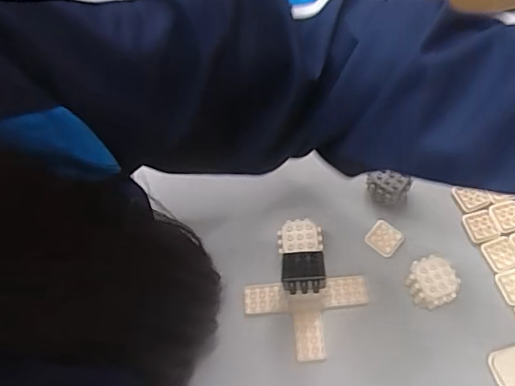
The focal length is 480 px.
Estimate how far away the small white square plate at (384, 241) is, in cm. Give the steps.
Endpoints: (369, 229), (398, 250)
Physical size ≈ 3.2 cm
Size in the image = √((398 − 369)² + (250 − 229)²) = 36 px
Distance from the camera = focal length × physical size ÷ size in the image = 480 × 3.2 ÷ 36 = 42.7 cm
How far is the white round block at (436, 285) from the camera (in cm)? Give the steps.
Endpoints: (433, 254), (433, 309)
Physical size ≈ 4.6 cm
Size in the image = 309 − 254 = 55 px
Distance from the camera = focal length × physical size ÷ size in the image = 480 × 4.6 ÷ 55 = 40.1 cm
